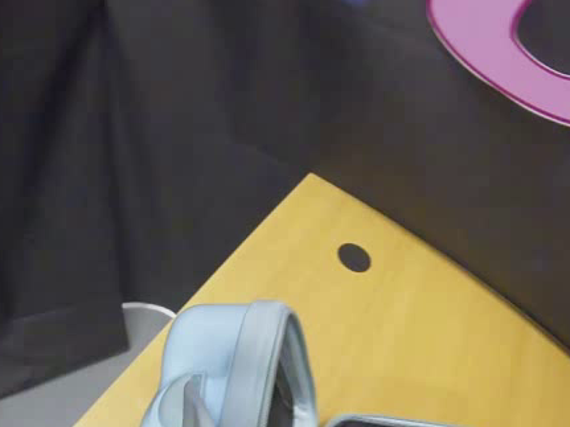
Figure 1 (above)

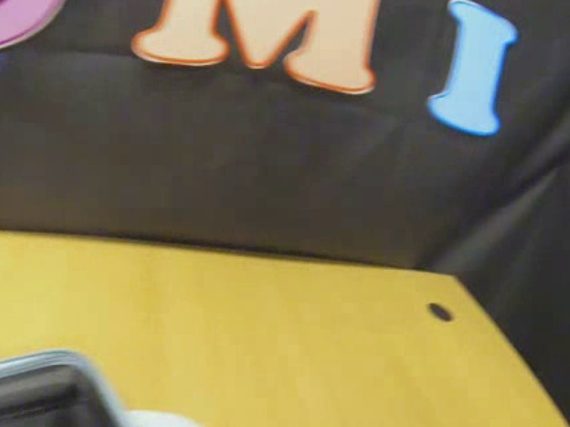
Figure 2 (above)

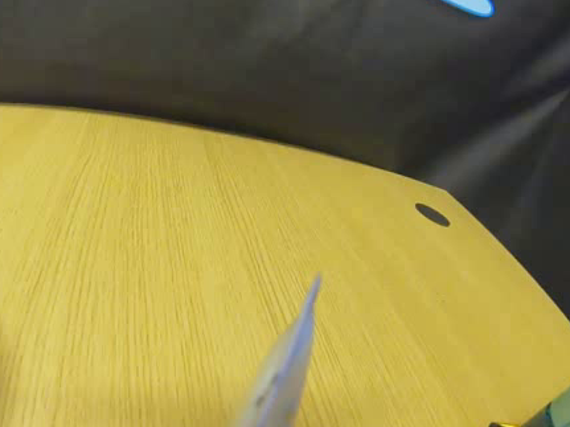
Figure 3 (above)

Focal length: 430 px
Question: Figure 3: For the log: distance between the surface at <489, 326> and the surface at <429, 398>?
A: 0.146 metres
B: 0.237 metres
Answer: A

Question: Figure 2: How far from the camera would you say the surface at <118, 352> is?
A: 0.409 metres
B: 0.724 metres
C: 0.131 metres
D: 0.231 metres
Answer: A

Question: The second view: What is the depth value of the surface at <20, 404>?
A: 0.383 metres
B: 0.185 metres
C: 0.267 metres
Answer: C

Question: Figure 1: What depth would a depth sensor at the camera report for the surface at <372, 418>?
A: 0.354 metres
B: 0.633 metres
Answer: A

